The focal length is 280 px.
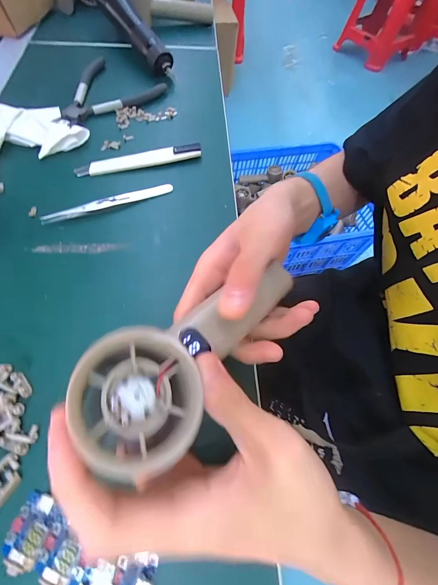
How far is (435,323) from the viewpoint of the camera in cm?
24.7

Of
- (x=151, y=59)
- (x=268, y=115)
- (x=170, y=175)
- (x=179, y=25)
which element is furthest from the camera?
(x=268, y=115)

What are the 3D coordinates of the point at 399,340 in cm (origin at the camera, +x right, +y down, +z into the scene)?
(16.6, 4.1, 27.8)

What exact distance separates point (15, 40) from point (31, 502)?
58.2cm

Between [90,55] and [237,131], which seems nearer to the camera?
[90,55]

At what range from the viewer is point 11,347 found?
0.21 metres

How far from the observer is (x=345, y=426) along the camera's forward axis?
0.33 meters

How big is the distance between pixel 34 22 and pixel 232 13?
164.2 cm

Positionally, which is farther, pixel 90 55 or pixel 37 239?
pixel 90 55

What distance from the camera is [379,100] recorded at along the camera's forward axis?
1744mm

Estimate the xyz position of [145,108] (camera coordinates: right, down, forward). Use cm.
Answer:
(-9.6, -24.0, 33.1)

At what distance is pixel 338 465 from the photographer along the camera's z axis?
1.066 feet

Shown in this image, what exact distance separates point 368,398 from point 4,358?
341 millimetres

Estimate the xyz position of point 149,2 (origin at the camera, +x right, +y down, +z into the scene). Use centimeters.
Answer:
(-11.1, -46.3, 38.9)

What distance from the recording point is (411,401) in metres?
0.28

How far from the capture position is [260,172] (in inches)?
39.05

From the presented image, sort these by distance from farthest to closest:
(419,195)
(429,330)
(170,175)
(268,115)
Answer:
(268,115) → (170,175) → (429,330) → (419,195)

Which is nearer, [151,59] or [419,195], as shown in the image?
[419,195]

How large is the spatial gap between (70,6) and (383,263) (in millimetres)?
616

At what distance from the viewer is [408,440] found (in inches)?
11.58

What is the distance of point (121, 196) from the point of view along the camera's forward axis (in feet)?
0.89

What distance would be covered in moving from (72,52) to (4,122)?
7.97 inches

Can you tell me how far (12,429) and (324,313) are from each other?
1.142 ft
